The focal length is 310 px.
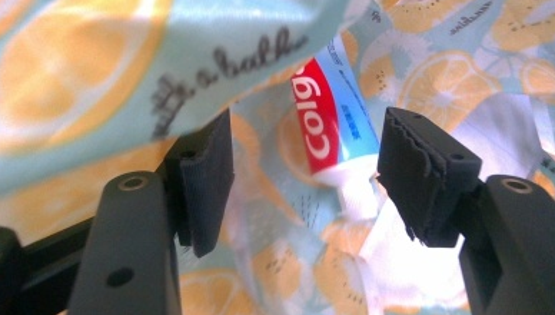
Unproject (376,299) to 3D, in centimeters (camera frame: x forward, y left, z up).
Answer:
(15.9, -5.2, -7.4)

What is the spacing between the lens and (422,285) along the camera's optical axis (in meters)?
0.166

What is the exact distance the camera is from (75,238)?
7.4 cm

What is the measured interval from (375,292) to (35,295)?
145mm

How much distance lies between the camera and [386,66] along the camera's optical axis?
0.674 ft

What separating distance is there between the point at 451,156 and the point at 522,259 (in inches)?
1.19

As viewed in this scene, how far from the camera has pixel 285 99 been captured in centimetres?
17.8

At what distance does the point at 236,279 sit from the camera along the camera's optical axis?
14.9cm

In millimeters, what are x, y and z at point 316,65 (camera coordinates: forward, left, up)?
(150, -19, 45)

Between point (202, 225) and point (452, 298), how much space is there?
15.5cm

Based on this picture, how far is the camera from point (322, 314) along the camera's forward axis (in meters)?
0.152

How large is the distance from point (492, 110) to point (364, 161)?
0.144 m

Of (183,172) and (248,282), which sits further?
(248,282)

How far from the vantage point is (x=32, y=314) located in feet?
0.219

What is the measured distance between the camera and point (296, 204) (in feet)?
0.546

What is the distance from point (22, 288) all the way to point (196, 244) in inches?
1.50

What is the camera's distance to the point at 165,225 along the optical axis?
6.5cm

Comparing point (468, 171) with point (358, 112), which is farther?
point (358, 112)

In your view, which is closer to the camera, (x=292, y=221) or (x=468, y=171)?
(x=468, y=171)

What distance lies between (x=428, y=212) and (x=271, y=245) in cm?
9.2

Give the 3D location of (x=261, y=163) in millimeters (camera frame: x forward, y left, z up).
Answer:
(169, 9, -4)
